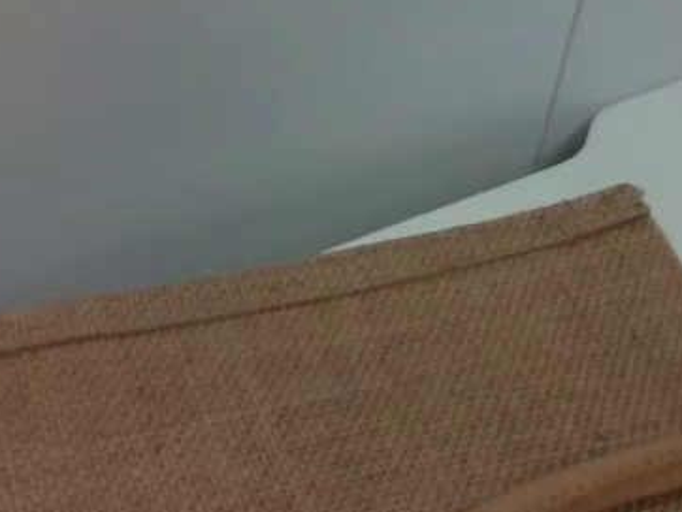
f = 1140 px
If I'm looking through this camera, how far away is the spot at pixel (198, 44)?
It's about 0.323 meters away.
How far are the spot at pixel (198, 44) and the spot at pixel (351, 113) from each other?
Just about 0.069 meters.
How far is the spot at pixel (270, 396) to the handle at (605, 496)?
That's roughly 0.081 meters.
Given 0.51 meters, is the handle at (605, 496) nearer the camera than that? (yes/no)
Yes
quick q: the spot at pixel (119, 177) farther from cam than the spot at pixel (528, 19)? (yes/no)
No
